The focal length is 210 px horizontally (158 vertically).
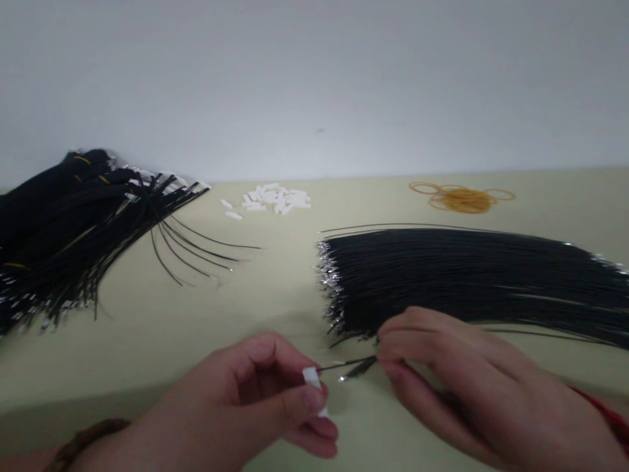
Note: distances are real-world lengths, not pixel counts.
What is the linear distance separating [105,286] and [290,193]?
323mm

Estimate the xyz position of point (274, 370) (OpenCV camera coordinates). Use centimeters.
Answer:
(-3.0, 13.1, 14.8)

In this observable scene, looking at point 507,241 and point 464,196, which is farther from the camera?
point 464,196

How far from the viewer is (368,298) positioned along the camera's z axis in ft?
0.714

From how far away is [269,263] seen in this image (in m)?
0.250

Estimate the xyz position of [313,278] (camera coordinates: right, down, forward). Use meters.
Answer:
(-0.003, 0.065, 0.243)

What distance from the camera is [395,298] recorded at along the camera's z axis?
221 mm

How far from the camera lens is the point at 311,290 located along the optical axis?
23.1cm

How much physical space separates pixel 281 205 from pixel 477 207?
311 mm

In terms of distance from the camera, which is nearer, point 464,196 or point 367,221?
point 367,221

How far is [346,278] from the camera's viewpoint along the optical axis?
237 mm

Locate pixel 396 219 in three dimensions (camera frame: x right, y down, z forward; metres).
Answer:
(0.119, -0.032, 0.345)

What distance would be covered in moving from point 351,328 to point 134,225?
0.342 metres

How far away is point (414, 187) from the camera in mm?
436

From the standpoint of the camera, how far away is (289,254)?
10.47 inches

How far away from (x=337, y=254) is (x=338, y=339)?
12.2 cm

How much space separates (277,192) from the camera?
38.1cm

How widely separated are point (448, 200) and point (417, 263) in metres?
0.203

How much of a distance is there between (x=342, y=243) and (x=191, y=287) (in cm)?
19.8

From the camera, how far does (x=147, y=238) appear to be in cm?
26.0
